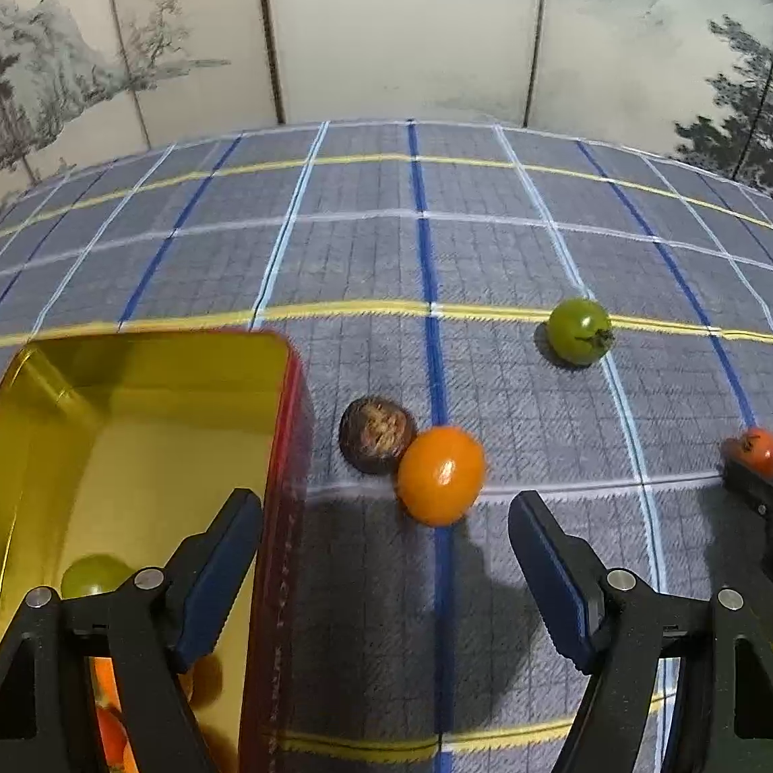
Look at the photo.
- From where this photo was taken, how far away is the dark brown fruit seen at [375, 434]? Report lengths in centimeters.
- 17.4 cm
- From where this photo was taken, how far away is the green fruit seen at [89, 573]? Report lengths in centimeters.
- 12.1 cm
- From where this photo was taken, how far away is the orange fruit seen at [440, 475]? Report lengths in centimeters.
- 15.2 cm
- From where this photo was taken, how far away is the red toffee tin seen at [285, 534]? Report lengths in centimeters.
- 13.9 cm
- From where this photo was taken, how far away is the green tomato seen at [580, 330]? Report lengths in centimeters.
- 19.4 cm
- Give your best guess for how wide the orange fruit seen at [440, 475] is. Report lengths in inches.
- 1.3 in
